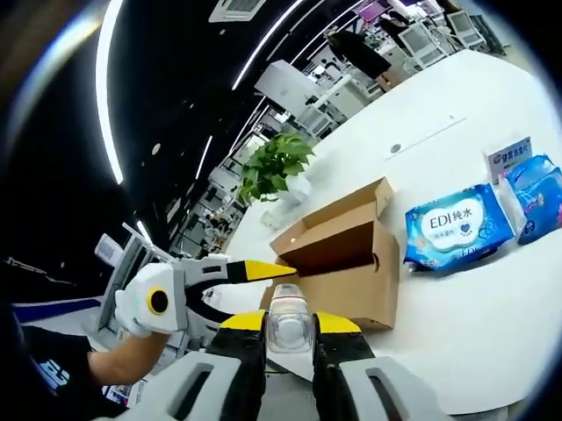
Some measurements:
The range from the camera to the surface at x=154, y=142 is 2.43 metres.
From the viewpoint of this photo, the surface at x=166, y=248 is 5.23 metres away.
In this image, the depth of the surface at x=357, y=340 is roughly 0.07 metres.
In camera coordinates, the surface at x=163, y=307 has a depth of 0.14 metres.
The camera's distance to the surface at x=254, y=82 comes out to 4.38 metres.
Relative to the camera, the surface at x=132, y=217 sits at a depth of 2.95 metres.
The range from the camera to the surface at x=190, y=288 is 0.18 metres.
Going straight from the surface at x=254, y=82 to the surface at x=132, y=217 covers 5.05 metres.
